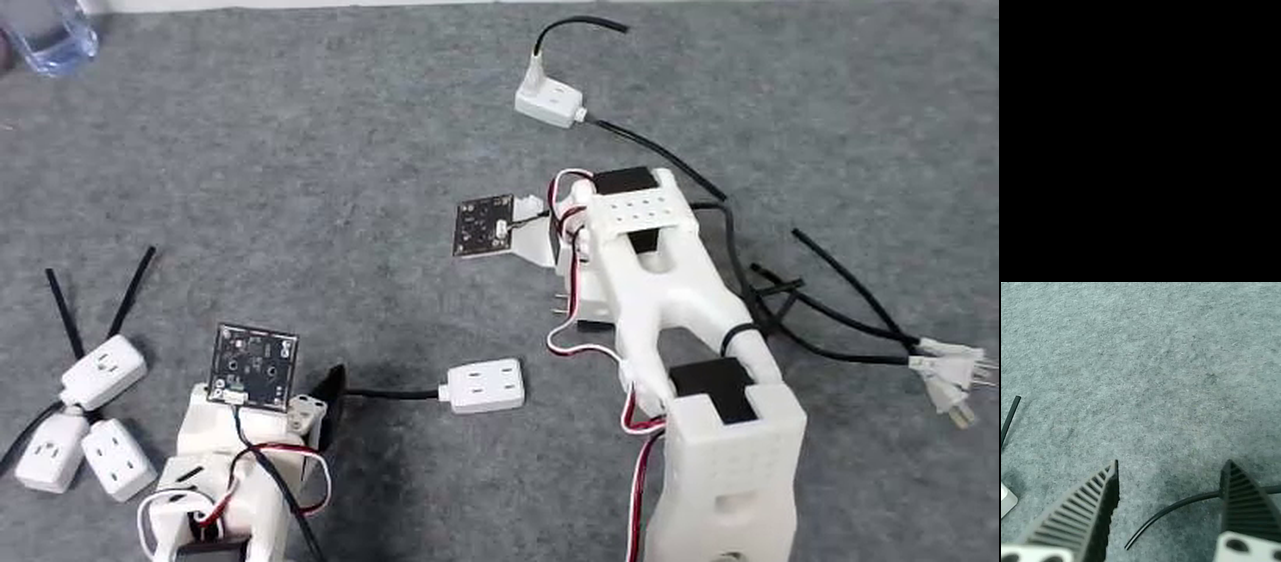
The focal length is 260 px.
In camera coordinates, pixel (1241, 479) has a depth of 106 mm.
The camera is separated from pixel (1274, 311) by 246 mm.
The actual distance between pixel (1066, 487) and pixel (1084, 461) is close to 22 mm.
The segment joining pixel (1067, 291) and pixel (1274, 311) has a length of 248 mm.
